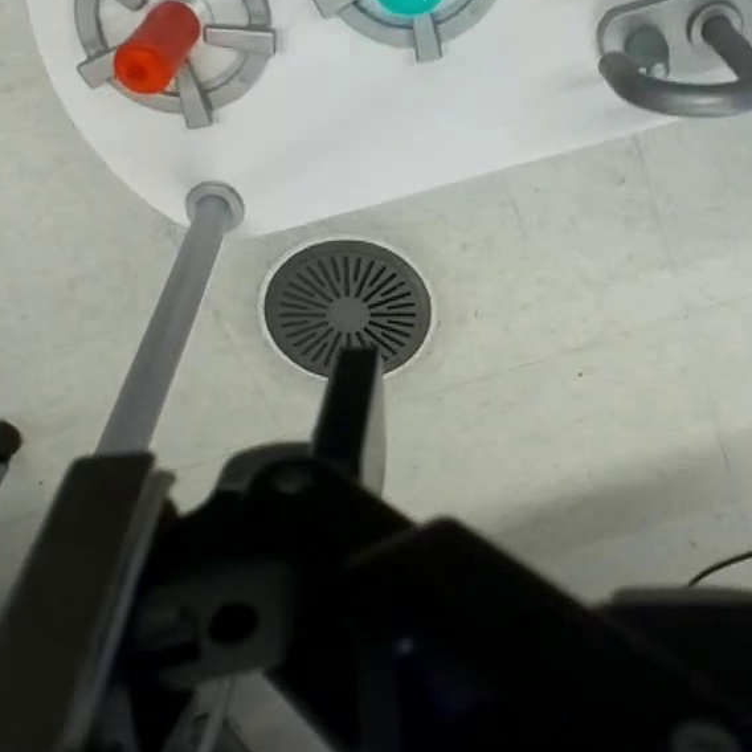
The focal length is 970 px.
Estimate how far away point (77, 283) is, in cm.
124.8
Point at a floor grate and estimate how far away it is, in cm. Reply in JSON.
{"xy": [347, 305], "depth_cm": 129.1}
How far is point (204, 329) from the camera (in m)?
1.322
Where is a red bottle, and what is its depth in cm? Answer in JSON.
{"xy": [158, 50], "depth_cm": 57.2}
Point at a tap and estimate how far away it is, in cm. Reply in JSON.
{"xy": [689, 102], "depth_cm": 54.2}
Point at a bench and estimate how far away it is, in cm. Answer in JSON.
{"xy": [464, 113], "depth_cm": 70.4}
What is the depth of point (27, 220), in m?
1.201
